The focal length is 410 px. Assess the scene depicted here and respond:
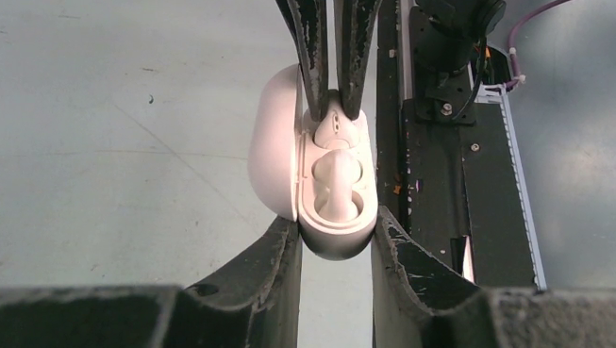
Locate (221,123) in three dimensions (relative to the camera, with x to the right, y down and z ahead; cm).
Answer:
(-9.3, -5.6, 44.9)

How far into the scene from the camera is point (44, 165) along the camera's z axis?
41.9 centimetres

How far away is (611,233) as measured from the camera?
0.39 m

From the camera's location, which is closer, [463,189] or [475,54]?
[463,189]

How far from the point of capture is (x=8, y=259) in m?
0.37

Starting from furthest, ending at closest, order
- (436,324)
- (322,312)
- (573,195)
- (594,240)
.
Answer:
(573,195), (594,240), (322,312), (436,324)

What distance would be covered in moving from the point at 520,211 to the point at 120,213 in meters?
0.39

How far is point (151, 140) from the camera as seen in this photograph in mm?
436

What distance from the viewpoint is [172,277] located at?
1.195 ft

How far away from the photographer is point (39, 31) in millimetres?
512

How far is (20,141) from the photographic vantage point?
432 mm

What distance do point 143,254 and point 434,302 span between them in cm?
35.5

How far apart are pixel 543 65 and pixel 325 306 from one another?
1.386ft

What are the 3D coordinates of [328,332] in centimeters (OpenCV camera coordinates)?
(1.8, 13.3, 34.2)

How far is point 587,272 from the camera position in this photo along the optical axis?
36.5cm

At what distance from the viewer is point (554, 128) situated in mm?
452

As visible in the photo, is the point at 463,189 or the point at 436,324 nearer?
the point at 436,324

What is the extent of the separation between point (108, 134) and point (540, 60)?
532mm

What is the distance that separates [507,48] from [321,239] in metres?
0.52

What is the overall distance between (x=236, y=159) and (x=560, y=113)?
1.275 feet

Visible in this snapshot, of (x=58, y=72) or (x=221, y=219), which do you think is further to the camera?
(x=58, y=72)

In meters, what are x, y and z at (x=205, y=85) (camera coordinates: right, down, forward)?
(-0.116, -0.102, 0.476)

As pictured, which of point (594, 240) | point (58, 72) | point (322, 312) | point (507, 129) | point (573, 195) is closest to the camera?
point (322, 312)
